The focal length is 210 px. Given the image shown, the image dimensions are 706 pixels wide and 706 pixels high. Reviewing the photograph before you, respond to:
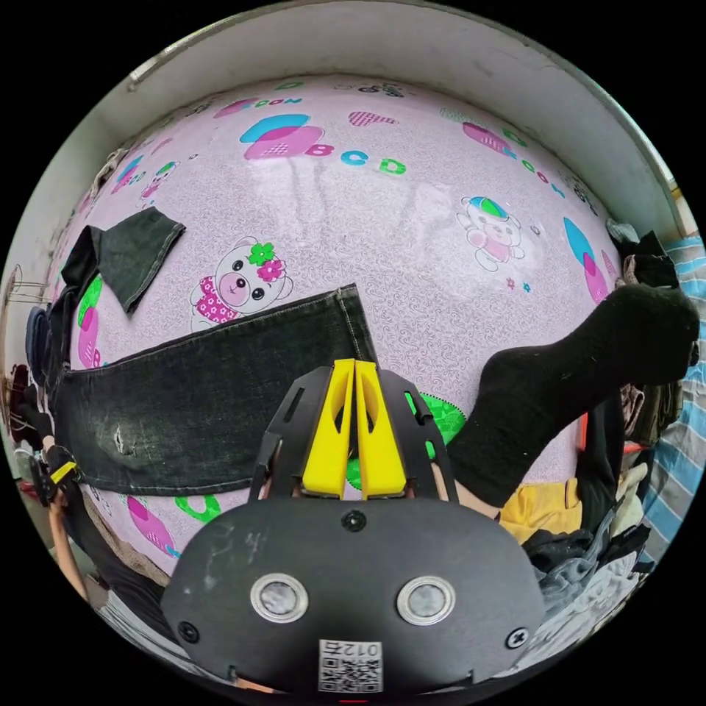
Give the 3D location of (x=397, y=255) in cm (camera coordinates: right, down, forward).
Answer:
(8.3, -21.4, 38.2)

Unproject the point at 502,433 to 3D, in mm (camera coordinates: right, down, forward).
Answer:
(215, 104, 249)

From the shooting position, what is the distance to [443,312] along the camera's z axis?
381mm

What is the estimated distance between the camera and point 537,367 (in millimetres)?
240

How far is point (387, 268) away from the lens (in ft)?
1.247

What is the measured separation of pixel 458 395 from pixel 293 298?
0.367 metres

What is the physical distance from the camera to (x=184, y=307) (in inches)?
13.91

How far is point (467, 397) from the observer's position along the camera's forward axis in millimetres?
377

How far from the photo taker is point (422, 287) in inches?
15.03

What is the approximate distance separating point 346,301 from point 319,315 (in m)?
0.055

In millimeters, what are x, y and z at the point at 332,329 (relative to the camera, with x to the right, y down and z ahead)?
(-43, -58, 369)

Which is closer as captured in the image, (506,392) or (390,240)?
(506,392)

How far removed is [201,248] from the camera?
36.1cm

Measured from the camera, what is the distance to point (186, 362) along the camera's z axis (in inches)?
13.66

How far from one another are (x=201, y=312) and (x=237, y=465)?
32.6 centimetres

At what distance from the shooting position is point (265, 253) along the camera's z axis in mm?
369

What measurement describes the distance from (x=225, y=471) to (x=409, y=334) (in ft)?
1.545

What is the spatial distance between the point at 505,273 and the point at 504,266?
0.020m

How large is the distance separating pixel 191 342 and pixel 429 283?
0.502 meters
